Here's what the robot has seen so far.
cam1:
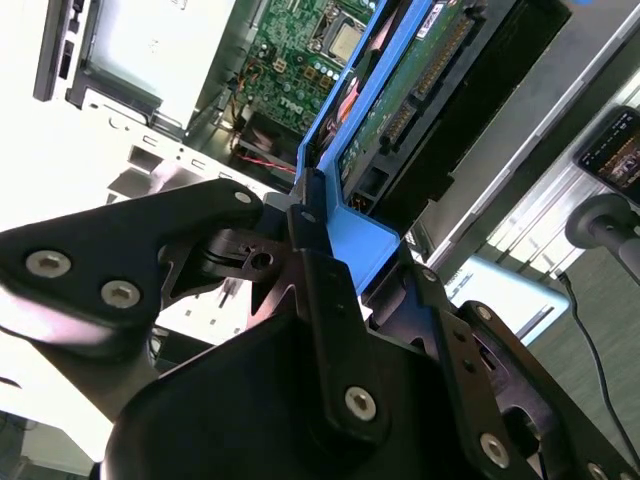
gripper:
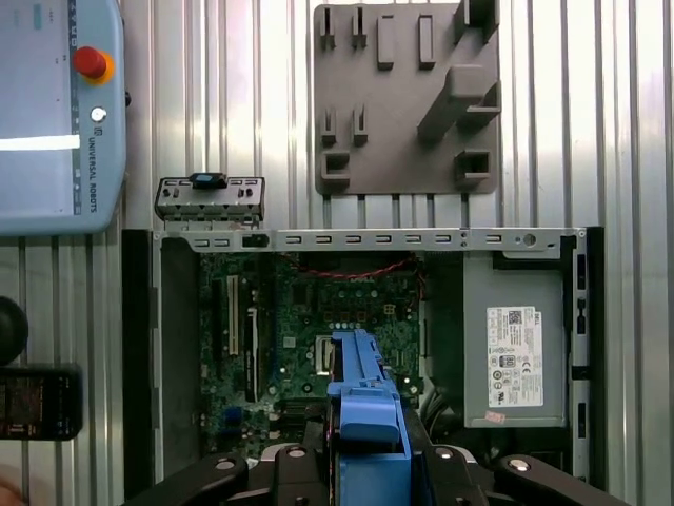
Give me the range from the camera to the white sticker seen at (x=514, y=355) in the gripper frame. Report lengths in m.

0.321 metres.

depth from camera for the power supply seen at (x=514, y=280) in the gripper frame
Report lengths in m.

0.321 metres.

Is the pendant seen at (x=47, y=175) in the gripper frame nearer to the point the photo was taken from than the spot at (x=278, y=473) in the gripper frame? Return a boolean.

False

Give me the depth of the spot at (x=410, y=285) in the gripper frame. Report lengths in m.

0.462 metres.

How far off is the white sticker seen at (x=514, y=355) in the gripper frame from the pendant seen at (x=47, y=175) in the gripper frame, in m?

0.494 metres.

